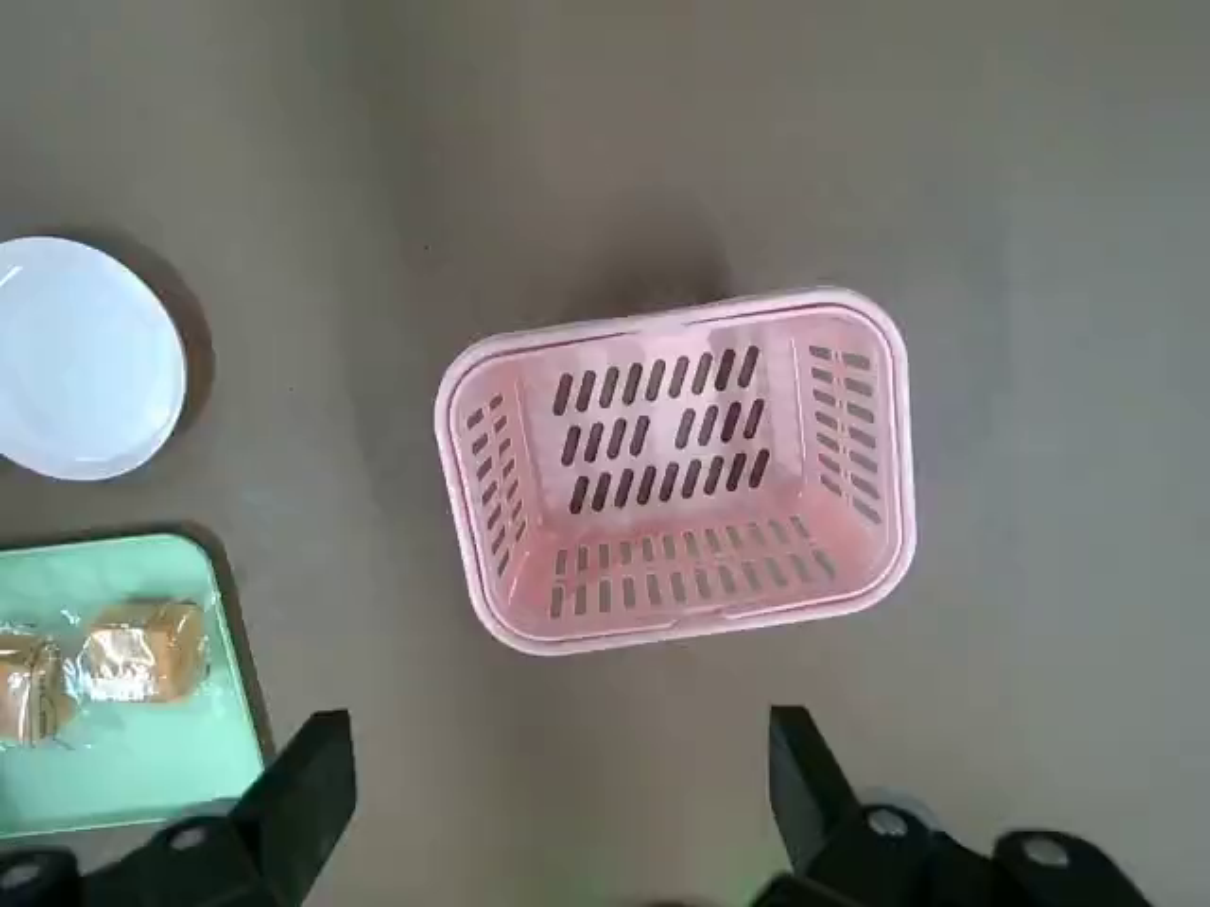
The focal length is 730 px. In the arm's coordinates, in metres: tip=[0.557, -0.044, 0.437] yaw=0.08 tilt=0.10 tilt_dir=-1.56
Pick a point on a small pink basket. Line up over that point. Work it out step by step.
Small pink basket: pixel (679, 473)
Going straight down, the gripper lands at: (602, 408)
Error right in the picture ≈ 0.062 m
Error up in the picture ≈ -0.053 m
Picture right, in the arm's axes = (cos(yaw), sin(yaw)) = (cos(0.08), sin(0.08)) = (0.997, 0.080)
Picture up, in the arm's axes = (-sin(yaw), cos(yaw)) = (-0.080, 0.997)
Move = error right · picture right + error up · picture up = 0.062 · (0.997, 0.080) + (-0.053) · (-0.080, 0.997) = (0.066, -0.048) m
New position = tip + move = (0.557, -0.044) + (0.066, -0.048) = (0.623, -0.092) m
Length of the move = √(0.066² + (-0.048)²) = 0.082 m
Lined up already (within 0.02 m)? 0.082 ≥ 0.02, so no
